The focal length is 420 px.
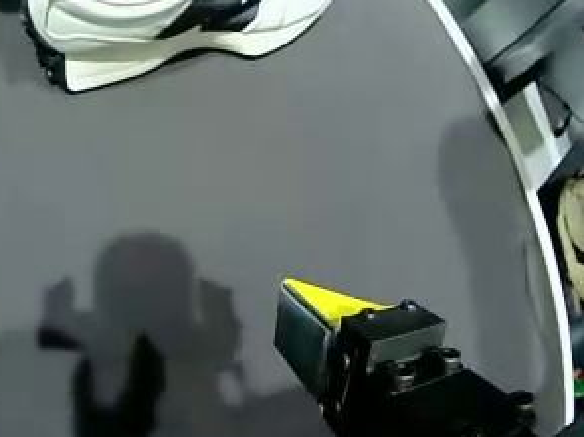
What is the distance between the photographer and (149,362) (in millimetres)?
267

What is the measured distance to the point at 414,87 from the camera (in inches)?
16.42

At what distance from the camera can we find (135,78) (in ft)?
0.965

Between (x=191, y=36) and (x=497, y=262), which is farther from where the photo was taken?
(x=497, y=262)

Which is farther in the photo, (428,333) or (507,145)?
(507,145)

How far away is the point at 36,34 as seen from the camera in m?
0.220

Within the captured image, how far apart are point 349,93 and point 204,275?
20.9 centimetres

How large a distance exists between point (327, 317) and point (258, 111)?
26.1 centimetres

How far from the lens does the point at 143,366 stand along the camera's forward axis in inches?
10.42

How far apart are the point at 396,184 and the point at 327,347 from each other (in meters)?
0.304

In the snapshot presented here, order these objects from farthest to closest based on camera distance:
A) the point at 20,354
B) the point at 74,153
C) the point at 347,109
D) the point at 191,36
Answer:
the point at 347,109, the point at 191,36, the point at 74,153, the point at 20,354

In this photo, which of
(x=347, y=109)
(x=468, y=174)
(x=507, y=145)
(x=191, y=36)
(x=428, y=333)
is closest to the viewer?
(x=428, y=333)

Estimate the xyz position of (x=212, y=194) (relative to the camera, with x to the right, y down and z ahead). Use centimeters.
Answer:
(-5.8, -1.8, 30.5)

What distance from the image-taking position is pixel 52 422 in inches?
9.10

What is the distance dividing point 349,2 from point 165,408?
41.3cm

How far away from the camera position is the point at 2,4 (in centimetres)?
25.4

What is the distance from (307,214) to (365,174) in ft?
0.227

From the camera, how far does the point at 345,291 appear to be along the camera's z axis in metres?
0.338

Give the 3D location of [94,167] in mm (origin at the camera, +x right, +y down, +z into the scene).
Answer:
(-139, -35, 271)

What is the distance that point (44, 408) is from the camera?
230mm

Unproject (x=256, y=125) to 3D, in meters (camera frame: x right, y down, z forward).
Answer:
(-0.028, -0.074, 0.330)

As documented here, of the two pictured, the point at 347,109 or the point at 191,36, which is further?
the point at 347,109

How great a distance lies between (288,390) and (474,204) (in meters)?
0.264
